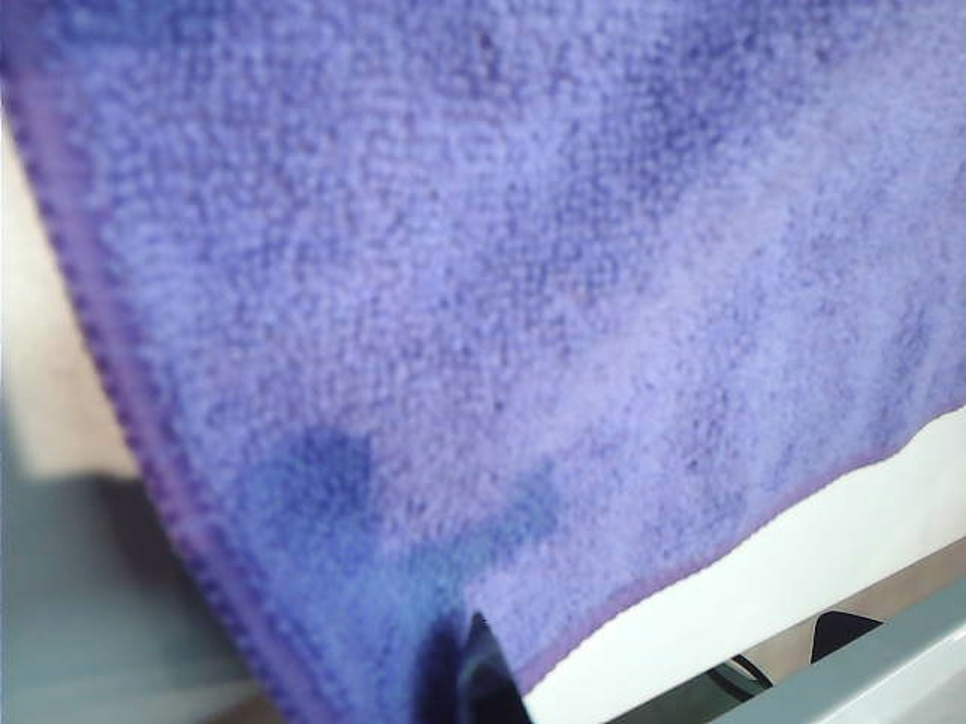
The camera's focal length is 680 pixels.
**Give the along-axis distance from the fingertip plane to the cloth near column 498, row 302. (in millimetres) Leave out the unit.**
17

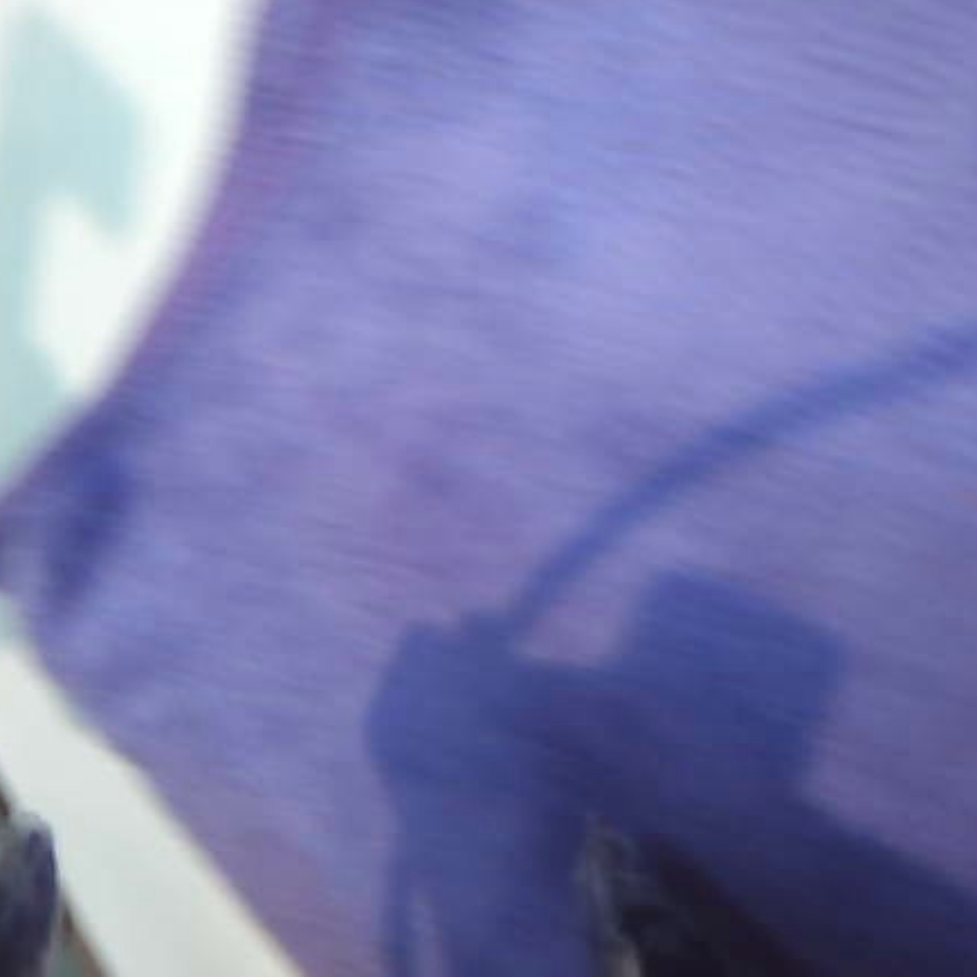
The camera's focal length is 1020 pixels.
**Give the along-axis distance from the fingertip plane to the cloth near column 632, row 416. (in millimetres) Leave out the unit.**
39

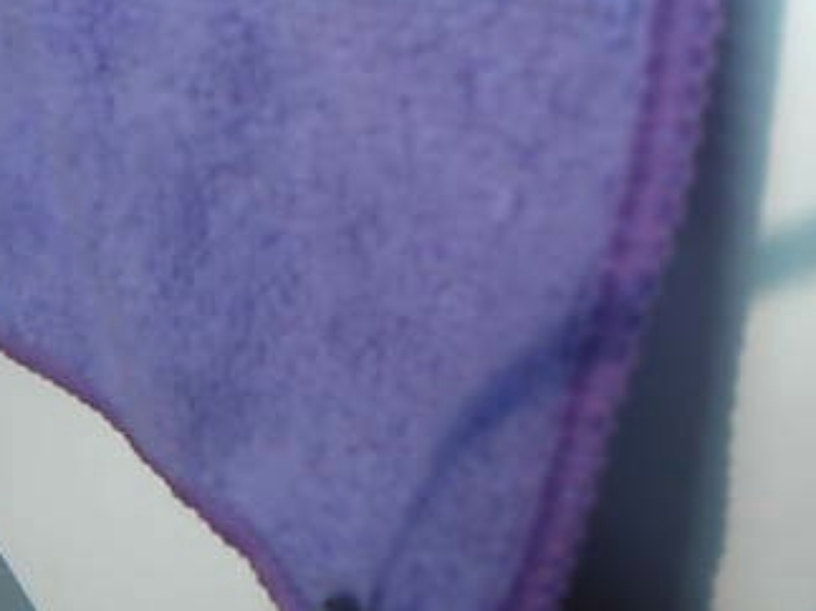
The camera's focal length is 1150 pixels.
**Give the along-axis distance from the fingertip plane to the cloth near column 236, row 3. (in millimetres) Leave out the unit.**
46

